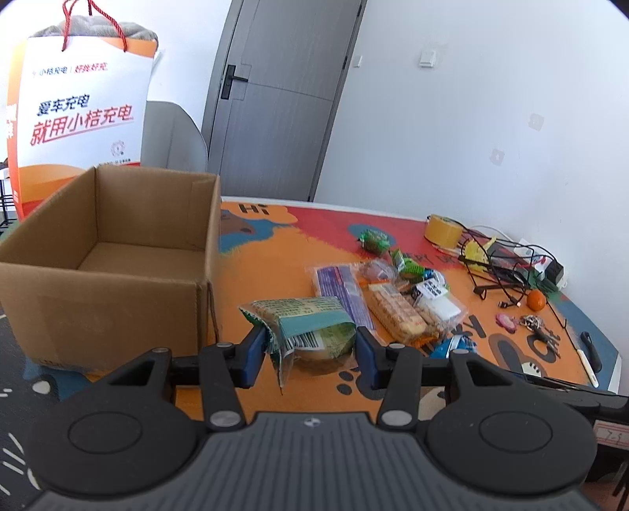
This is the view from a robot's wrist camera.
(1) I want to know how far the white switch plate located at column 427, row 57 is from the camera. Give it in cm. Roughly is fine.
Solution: The white switch plate located at column 427, row 57 sits about 103 centimetres away.
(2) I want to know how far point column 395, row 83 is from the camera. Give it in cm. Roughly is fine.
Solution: Point column 395, row 83 sits about 127 centimetres away.
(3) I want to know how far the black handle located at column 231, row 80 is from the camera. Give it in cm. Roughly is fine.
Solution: The black handle located at column 231, row 80 sits about 151 centimetres away.
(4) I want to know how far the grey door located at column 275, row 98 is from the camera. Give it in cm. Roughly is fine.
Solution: The grey door located at column 275, row 98 sits about 168 centimetres away.
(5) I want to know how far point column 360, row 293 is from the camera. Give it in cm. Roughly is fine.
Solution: Point column 360, row 293 sits about 30 centimetres away.
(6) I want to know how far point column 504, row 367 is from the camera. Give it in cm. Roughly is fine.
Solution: Point column 504, row 367 sits about 28 centimetres away.
